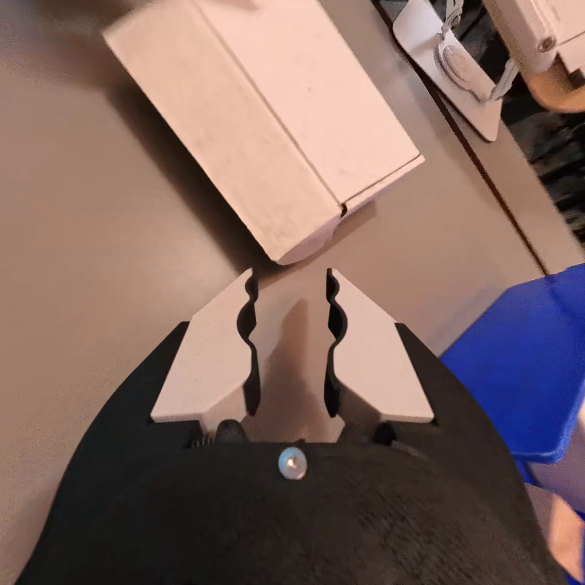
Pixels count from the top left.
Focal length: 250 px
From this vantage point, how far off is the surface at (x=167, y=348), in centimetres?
8.1 centimetres
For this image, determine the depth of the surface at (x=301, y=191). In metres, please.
0.139 metres
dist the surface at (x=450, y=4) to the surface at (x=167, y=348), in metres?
0.584 metres
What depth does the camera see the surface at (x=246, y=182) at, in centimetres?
13.7 centimetres
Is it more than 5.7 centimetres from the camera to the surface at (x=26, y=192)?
Yes
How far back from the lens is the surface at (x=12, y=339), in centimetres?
11.0 centimetres
